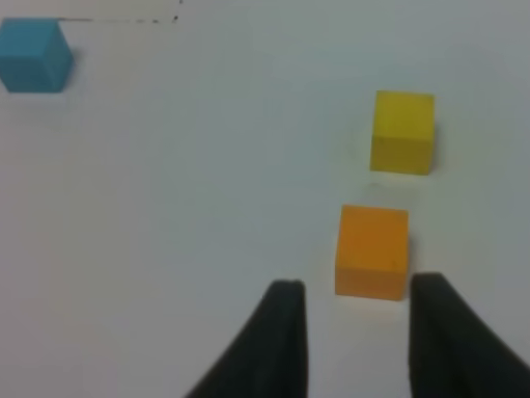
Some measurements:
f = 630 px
Input: If something struck the orange cube @ 371,250 on its left as seen in the photo, would the orange cube @ 371,250 move toward the middle or the edge of the frame?
Output: the edge
Input: If a scanner read this picture from top to bottom, which of the yellow cube @ 403,132 or the orange cube @ 371,250 would get scanned last?
Output: the orange cube
Input: Would shifting the gripper slightly rightward, as seen by the camera, bring it nearer to the yellow cube @ 403,132?
Output: yes
